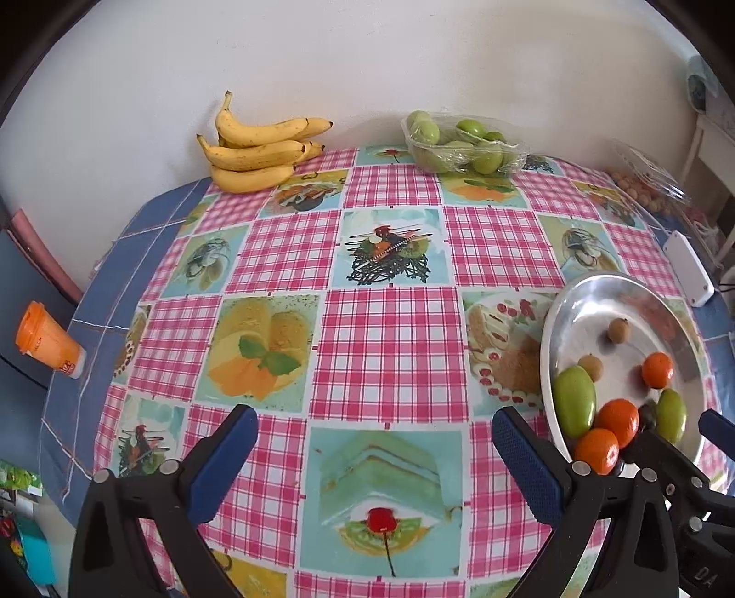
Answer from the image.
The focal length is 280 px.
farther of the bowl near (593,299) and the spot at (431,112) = the spot at (431,112)
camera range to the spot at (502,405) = 19.5 centimeters
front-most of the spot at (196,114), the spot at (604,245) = the spot at (604,245)
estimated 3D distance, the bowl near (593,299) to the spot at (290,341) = 29.7 centimeters
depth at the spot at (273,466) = 18.9 centimeters
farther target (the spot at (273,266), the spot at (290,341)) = the spot at (273,266)
